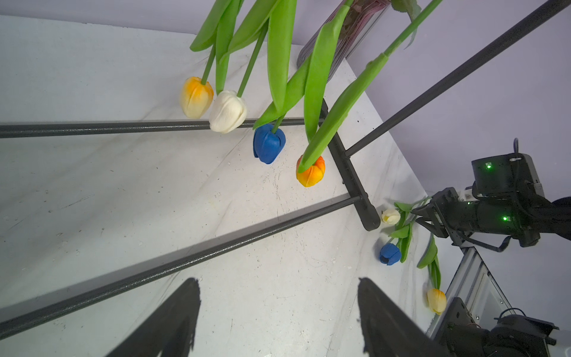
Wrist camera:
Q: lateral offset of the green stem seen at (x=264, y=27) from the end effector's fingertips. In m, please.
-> left 0.013 metres
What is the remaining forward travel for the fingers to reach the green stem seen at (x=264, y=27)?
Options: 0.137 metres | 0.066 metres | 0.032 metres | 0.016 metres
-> 0.137 metres
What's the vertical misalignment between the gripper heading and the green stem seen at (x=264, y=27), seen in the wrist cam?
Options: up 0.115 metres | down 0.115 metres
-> up 0.115 metres
